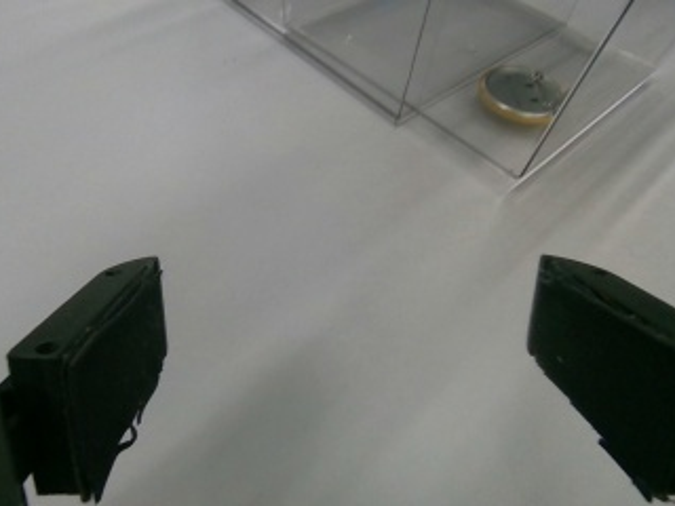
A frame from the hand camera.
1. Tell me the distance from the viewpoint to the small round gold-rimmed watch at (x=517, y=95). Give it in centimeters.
24.6 cm.
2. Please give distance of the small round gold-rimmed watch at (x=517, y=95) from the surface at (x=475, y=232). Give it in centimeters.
9.5 cm.
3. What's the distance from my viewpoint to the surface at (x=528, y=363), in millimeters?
165 mm.
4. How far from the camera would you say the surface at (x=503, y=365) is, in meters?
0.164 m.
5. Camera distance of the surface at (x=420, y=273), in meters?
0.183 m.
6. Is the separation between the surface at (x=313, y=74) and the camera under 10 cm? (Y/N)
N.
